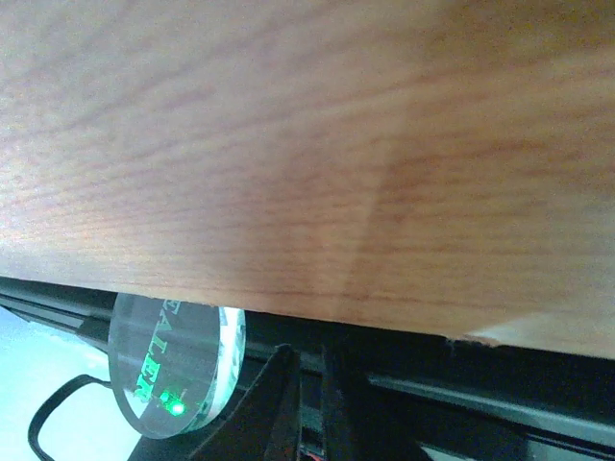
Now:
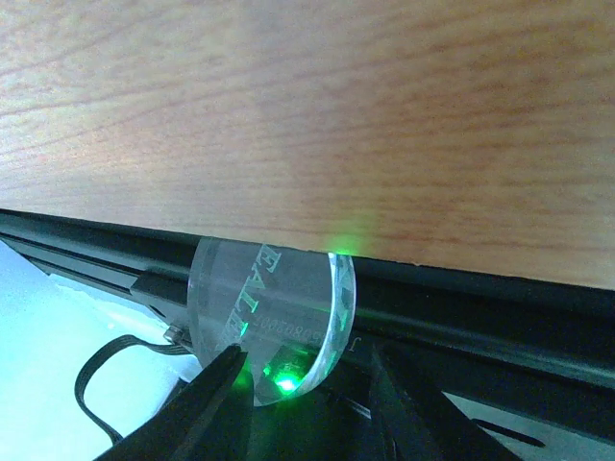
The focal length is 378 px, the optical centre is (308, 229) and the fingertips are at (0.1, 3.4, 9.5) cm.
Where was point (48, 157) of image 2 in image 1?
out of view
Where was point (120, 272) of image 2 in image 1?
[73, 317]
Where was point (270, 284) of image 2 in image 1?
[175, 325]
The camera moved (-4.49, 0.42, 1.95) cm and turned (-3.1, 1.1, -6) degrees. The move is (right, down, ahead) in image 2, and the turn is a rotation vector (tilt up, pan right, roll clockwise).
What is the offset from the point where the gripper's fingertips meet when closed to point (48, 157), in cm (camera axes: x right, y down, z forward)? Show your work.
Same point in image 1: out of view, so can't triangulate
Estimated depth ≈ 10.7 cm
Right of the camera ≈ -7.5 cm
Down from the camera ≈ -2.1 cm
From the fingertips = (right, down, depth) − fingertips = (-7.5, -2.1, 10.7) − (0.1, 3.4, 9.5) = (-7.6, -5.5, 1.2) cm
Between the fingers? no
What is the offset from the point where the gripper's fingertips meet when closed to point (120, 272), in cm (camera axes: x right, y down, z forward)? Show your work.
Same point in image 1: (73, 317)
Lens distortion: small
With the camera's turn undone = (73, 317) rotated by (3.1, -1.1, 6) degrees = (58, 271)
Disparity in x = 58 − 120 = -62 px
Pixels from centre = 58 − 308 = -250 px
Depth = (focal length × move right − pixels from centre × move ahead) / disparity = (378 × (-4.49) − (-250) × 1.95) / (-62) = (-1697.22 − (-487.5)) / (-62) = -1209.72 / (-62) = 19.5 cm
Right of the camera = (x − centre x) × depth / focal length = (120 − 308) × 19.5 / 378 = -9.7 cm
Down from the camera = (y − centre y) × depth / focal length = (272 − 229) × 19.5 / 378 = 2.2 cm
From the fingertips = (right, down, depth) − fingertips = (-9.7, 2.2, 19.5) − (0.1, 3.4, 9.5) = (-9.8, -1.2, 10.0) cm
Between the fingers? no
